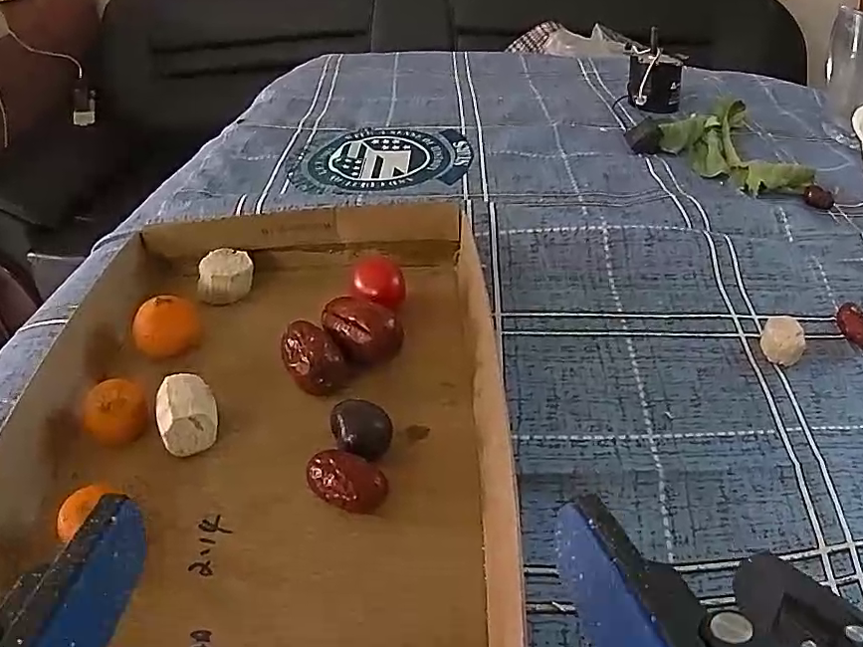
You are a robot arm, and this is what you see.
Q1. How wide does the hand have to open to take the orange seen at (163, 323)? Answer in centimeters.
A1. roughly 3.7 cm

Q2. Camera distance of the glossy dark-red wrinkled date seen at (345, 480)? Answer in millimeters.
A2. roughly 229 mm

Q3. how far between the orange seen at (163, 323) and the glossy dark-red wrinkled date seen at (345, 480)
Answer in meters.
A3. roughly 0.138 m

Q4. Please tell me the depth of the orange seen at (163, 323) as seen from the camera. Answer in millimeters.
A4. roughly 308 mm

